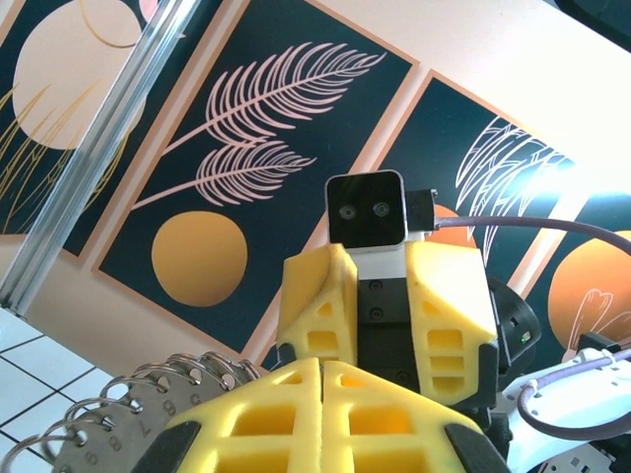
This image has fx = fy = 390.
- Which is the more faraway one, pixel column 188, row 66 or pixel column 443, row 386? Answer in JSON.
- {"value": "pixel column 188, row 66"}
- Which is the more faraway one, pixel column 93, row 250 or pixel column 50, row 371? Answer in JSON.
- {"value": "pixel column 93, row 250"}
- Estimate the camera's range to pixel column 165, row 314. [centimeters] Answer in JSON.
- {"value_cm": 71.9}
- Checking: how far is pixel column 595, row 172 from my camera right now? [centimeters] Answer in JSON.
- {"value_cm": 69.2}
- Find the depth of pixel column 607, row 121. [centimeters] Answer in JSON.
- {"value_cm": 68.7}
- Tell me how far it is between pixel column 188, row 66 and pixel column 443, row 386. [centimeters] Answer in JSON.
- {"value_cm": 71.9}
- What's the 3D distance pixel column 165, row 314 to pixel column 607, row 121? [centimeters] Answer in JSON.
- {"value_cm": 87.2}
